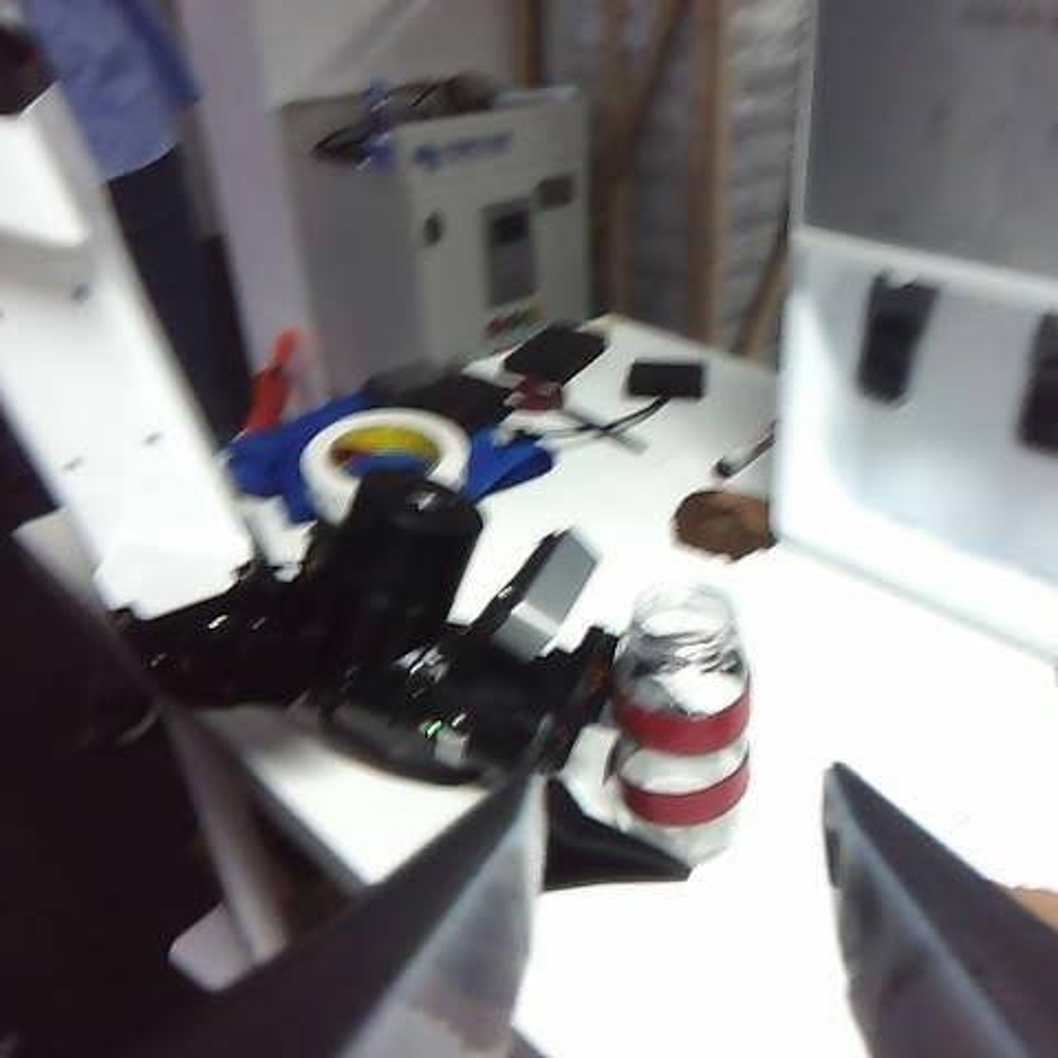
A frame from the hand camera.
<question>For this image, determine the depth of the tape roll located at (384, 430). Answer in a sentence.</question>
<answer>The tape roll located at (384, 430) sits 77.7 cm from the camera.</answer>
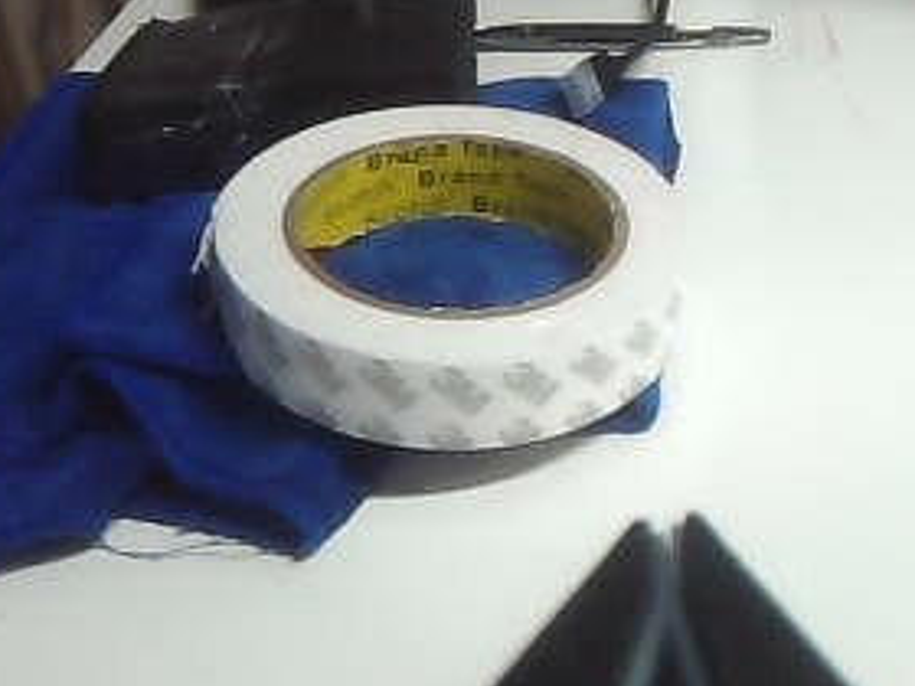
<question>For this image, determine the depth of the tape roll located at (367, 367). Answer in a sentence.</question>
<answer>The tape roll located at (367, 367) sits 32.3 cm from the camera.</answer>
